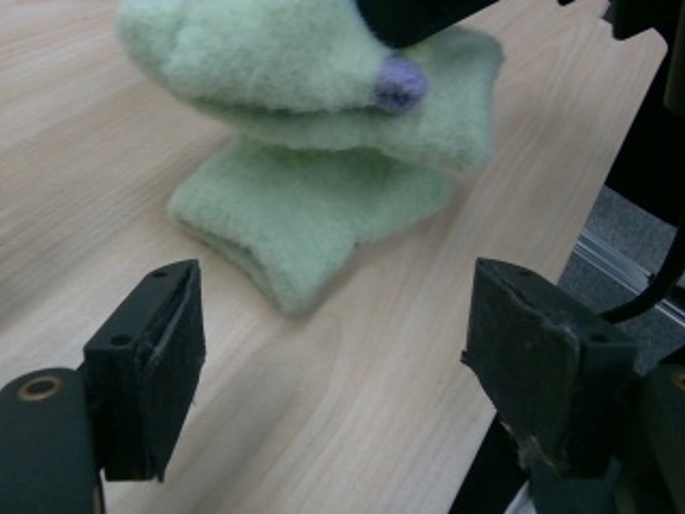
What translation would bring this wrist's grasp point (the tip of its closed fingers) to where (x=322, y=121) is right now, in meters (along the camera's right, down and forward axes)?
(-0.005, -0.045, 0.013)

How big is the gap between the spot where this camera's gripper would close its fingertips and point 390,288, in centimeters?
6.7

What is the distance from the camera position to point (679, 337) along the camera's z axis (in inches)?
50.23

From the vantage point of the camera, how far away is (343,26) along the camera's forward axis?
0.120m

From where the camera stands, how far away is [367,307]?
0.171 m

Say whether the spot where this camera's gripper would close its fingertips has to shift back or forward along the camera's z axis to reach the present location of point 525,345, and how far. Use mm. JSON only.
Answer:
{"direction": "back", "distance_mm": 33}

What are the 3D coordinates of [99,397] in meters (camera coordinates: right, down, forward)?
(-0.035, 0.020, 0.064)

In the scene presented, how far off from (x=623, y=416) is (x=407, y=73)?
0.304 ft

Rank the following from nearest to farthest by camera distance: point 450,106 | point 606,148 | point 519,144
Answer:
1. point 450,106
2. point 519,144
3. point 606,148

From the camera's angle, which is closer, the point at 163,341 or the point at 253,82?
the point at 163,341

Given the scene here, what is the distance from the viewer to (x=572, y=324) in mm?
73

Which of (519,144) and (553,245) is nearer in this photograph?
(553,245)

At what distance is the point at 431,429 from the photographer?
15.4 cm

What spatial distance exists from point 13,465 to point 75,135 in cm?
15.3

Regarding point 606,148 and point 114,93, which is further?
point 606,148

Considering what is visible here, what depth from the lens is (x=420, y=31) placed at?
12.7 centimetres

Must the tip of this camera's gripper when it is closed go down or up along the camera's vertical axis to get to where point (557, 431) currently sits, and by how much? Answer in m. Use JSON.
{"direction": "down", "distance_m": 0.018}

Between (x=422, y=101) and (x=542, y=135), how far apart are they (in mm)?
160

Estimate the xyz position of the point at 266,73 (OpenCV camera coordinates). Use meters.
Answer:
(-0.019, -0.046, 0.115)

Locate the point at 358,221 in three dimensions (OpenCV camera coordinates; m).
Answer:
(0.005, -0.013, 0.168)

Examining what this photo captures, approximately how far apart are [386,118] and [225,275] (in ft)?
0.245

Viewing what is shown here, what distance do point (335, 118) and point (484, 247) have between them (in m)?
0.107

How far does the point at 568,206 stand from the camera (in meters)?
0.238

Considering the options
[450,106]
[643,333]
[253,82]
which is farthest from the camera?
[643,333]

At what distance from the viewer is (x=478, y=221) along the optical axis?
213 mm

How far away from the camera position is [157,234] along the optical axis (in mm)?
158

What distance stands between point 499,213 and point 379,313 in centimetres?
8.7
